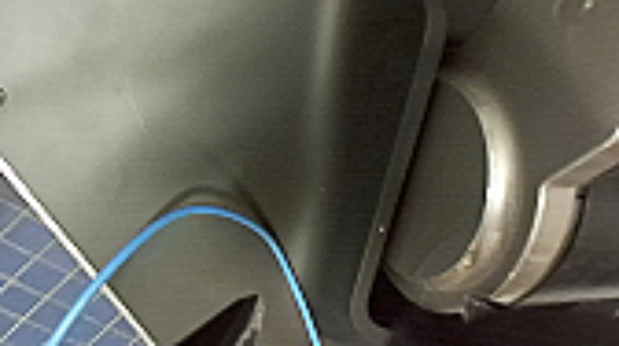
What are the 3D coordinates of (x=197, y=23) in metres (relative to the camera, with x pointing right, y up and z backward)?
(-0.050, 0.073, -0.151)

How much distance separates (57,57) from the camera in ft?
0.456

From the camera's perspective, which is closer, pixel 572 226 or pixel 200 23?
pixel 572 226

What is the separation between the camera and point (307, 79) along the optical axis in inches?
6.65

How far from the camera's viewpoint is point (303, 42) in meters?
0.164

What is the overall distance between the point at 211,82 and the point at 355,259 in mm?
117

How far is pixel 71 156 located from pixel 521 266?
0.191 m

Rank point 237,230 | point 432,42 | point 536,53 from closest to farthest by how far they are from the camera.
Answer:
point 536,53 → point 432,42 → point 237,230

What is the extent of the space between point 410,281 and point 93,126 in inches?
6.58

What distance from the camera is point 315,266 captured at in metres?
0.196

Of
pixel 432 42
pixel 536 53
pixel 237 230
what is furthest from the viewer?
pixel 237 230

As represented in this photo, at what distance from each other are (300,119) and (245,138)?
0.030 meters

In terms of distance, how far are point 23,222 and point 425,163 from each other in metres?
0.538

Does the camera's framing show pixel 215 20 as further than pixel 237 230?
No

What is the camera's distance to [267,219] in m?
0.186

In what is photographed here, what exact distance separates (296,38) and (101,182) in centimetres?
11.7

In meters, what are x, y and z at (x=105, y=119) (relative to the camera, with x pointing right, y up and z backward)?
(-0.092, 0.028, -0.150)

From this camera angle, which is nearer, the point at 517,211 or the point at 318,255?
the point at 517,211

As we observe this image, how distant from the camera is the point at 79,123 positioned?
14.7 cm

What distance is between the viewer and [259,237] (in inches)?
7.38

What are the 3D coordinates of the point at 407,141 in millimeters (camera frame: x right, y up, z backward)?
(47, 18, -152)

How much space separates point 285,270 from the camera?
0.194m

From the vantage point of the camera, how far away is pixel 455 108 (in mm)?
139
